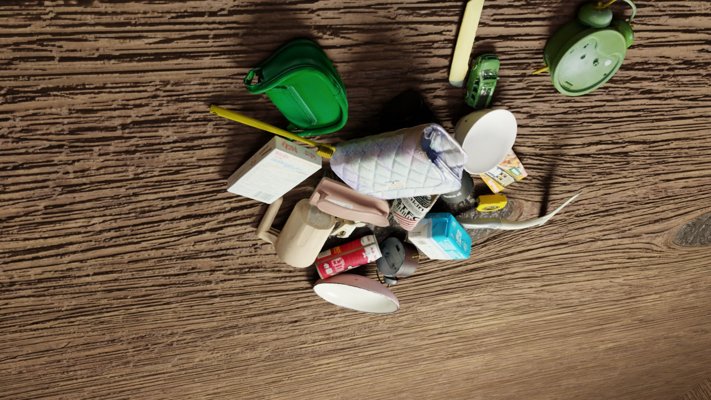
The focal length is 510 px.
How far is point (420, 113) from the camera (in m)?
0.845
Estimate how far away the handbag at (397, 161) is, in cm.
80.6
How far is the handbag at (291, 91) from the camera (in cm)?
72.3
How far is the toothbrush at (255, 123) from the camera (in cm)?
73.8
